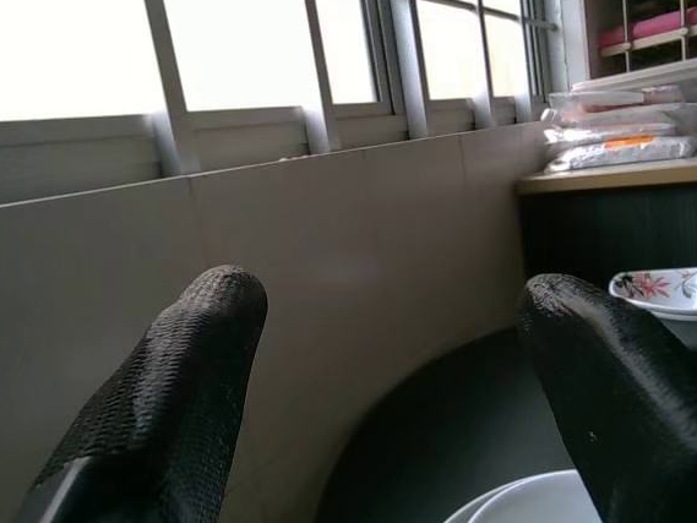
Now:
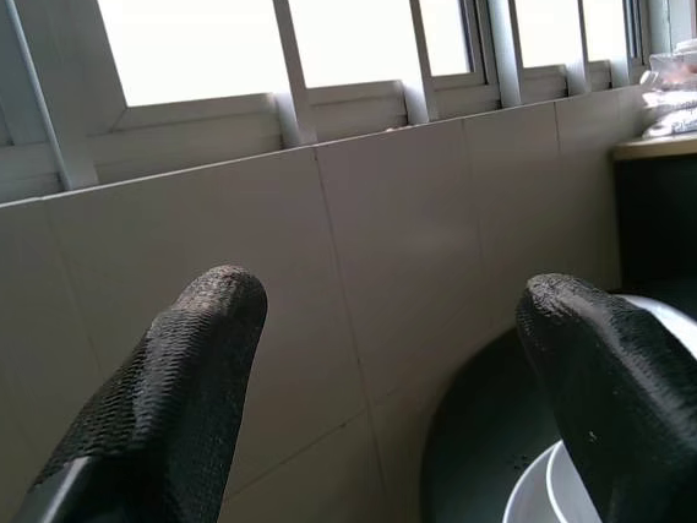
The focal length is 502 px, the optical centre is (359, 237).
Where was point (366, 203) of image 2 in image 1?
[253, 240]
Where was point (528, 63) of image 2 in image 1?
[435, 95]
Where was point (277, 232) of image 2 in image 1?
[140, 275]
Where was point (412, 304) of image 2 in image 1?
[307, 350]
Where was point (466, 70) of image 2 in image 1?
[372, 99]
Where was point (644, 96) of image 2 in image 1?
[545, 132]
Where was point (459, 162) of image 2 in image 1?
[360, 195]
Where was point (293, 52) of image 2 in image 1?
[172, 70]
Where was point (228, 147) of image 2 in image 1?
[91, 175]
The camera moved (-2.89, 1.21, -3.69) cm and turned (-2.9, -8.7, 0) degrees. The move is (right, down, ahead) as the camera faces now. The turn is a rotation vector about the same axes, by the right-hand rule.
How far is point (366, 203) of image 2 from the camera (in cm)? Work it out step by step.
Same point in image 1: (253, 240)
Lens distortion: small
Without the rotation = (253, 240) rotated by (2.9, 8.7, 0) degrees = (331, 215)
Shift in x = 331 - 366 = -35 px
Pixels from centre = 331 - 359 = -28 px
Depth = (focal length * move right - pixels from centre * move ahead) / shift = (502 * (-2.89) - (-28) * (-3.69)) / (-35) = (-1450.78 - 103.32) / (-35) = -1554.1 / (-35) = 44.4 cm
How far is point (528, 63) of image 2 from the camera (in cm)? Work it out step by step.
Same point in image 1: (435, 95)
Lens distortion: small
Without the rotation = (435, 95) rotated by (2.9, 8.7, 0) degrees = (517, 61)
Shift in x = 517 - 528 = -11 px
Pixels from centre = 517 - 359 = 158 px
Depth = (focal length * move right - pixels from centre * move ahead) / shift = (502 * (-2.89) - 158 * (-3.69)) / (-11) = (-1450.78 - (-583.02)) / (-11) = -867.76 / (-11) = 78.9 cm
